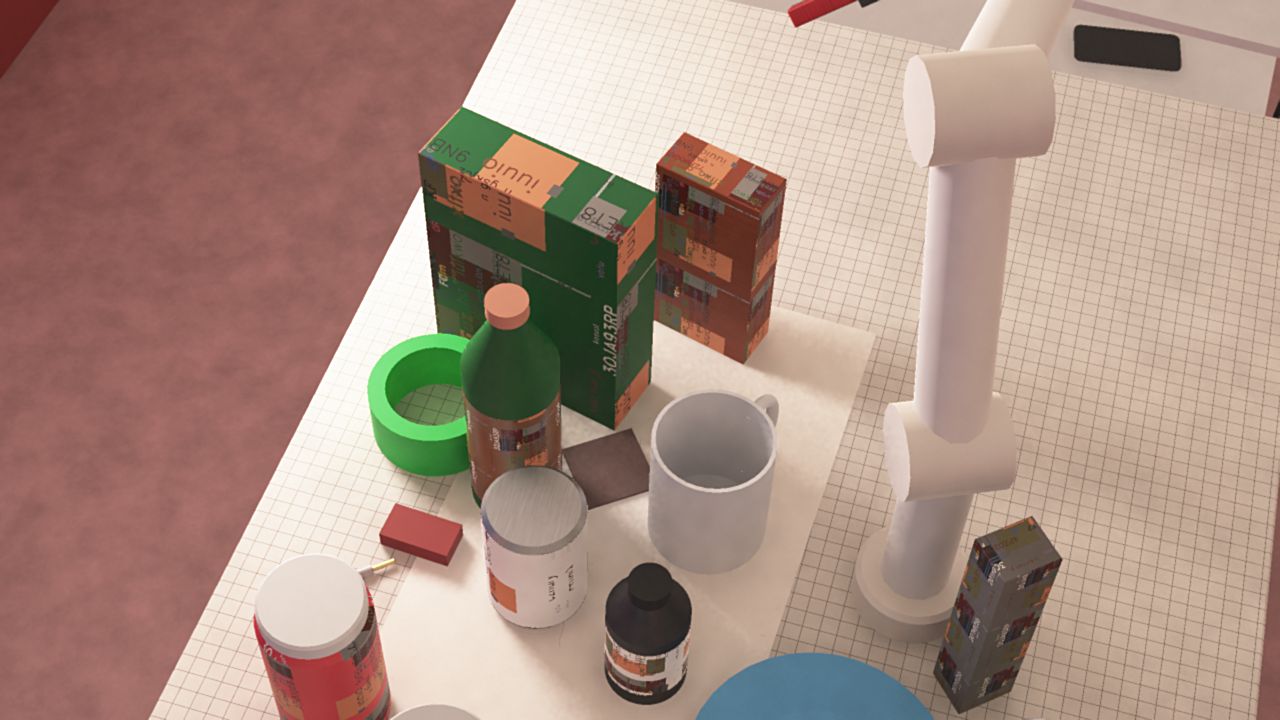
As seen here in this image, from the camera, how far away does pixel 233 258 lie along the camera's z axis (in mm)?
2671

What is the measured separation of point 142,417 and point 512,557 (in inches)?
54.58

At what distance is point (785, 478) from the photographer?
140.4 cm

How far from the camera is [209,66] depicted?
2919 mm

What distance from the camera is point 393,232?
2.709m

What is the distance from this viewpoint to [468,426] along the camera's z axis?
130.7cm

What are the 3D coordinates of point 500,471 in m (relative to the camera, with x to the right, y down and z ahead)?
(-0.102, 0.081, 1.320)

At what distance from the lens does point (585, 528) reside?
4.129 feet

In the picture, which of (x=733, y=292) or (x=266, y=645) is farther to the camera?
(x=733, y=292)

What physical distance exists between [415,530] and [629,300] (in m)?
0.235

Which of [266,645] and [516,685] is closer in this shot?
[266,645]

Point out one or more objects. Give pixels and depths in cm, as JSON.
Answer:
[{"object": "jar", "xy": [321, 641], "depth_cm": 113.8}]

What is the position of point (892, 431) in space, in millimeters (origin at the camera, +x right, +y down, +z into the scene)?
(166, 47, 1193)

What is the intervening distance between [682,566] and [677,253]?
0.247 metres

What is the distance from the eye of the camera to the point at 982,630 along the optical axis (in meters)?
1.197

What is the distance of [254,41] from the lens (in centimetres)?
295.7

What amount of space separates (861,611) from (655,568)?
7.57 inches

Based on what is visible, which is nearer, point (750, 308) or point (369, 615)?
point (369, 615)
